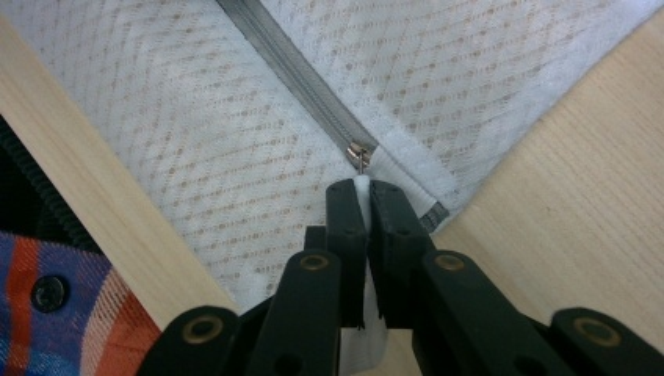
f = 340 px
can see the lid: no
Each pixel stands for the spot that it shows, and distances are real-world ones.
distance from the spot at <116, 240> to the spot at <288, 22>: 104 mm
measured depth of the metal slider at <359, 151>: 117 mm
